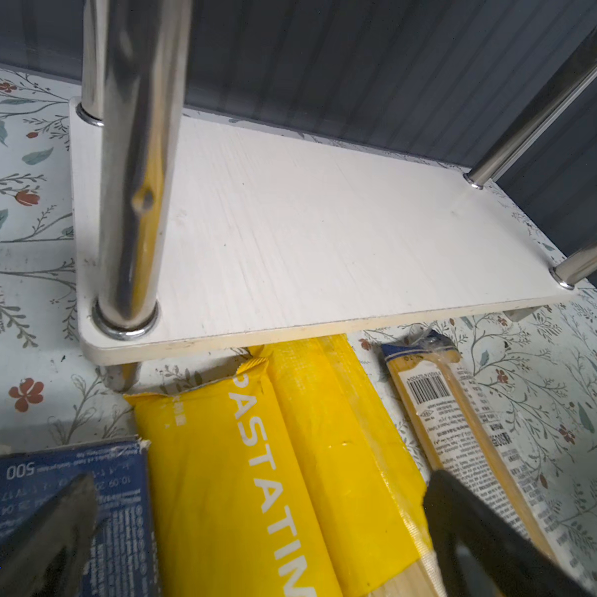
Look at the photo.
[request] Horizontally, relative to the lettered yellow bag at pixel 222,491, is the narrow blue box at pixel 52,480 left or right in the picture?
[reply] Left
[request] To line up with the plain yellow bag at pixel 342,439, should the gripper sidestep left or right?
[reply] Right
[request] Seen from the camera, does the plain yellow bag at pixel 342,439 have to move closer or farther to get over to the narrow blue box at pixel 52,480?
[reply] Closer
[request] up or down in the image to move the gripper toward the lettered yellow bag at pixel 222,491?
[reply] Down
